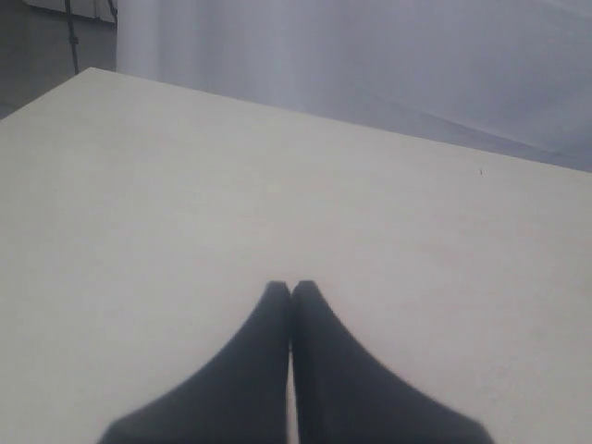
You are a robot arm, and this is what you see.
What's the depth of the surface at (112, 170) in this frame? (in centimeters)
47.0
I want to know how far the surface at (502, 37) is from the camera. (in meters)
0.888
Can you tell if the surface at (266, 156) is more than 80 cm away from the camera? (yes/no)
No
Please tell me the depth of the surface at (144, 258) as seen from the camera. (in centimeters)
37.3
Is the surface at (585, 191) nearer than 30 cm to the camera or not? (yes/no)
No
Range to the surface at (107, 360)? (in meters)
0.294
